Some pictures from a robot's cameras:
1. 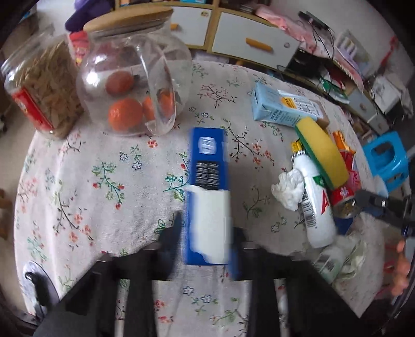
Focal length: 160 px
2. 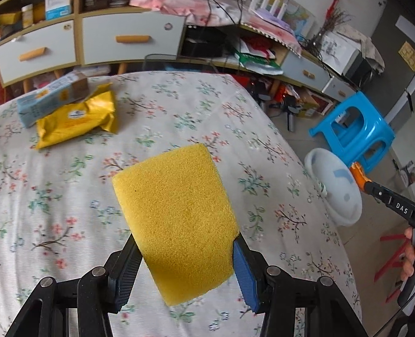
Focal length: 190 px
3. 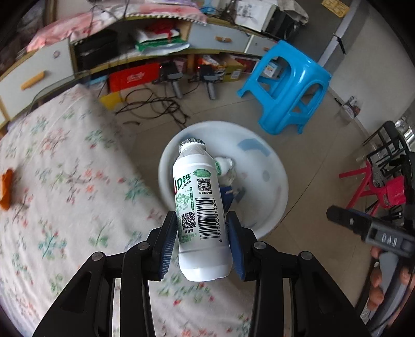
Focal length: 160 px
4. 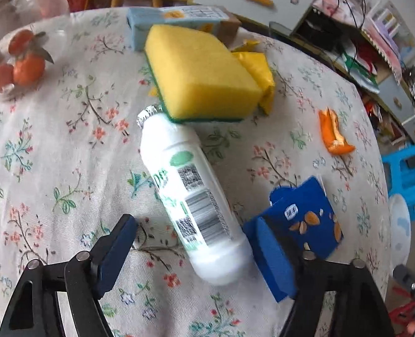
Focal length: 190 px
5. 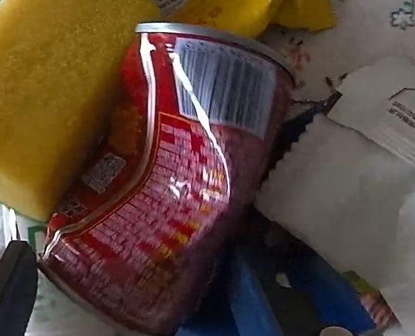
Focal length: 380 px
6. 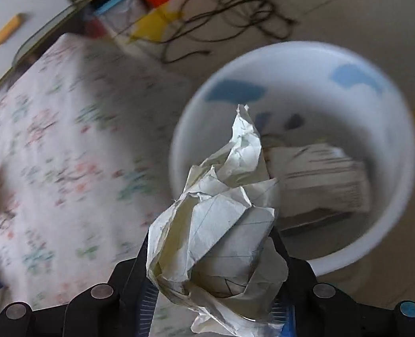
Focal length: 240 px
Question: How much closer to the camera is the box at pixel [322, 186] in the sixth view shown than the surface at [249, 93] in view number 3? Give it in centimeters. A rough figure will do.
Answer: 69 cm

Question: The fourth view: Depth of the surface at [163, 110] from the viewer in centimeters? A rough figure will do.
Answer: Approx. 11 cm

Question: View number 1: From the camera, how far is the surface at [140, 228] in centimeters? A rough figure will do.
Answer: Approx. 13 cm

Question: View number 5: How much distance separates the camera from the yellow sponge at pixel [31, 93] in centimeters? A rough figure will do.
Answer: Approx. 13 cm

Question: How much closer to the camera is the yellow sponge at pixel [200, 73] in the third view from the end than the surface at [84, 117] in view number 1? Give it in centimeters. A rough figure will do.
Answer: 7 cm

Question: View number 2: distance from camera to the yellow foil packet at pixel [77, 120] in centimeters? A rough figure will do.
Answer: Approx. 20 cm

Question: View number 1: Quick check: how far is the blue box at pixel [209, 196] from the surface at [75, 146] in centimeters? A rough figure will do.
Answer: Approx. 17 cm

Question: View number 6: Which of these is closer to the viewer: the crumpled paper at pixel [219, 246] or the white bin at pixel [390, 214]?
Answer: The crumpled paper

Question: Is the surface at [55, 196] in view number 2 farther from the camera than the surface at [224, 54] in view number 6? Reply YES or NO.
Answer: NO

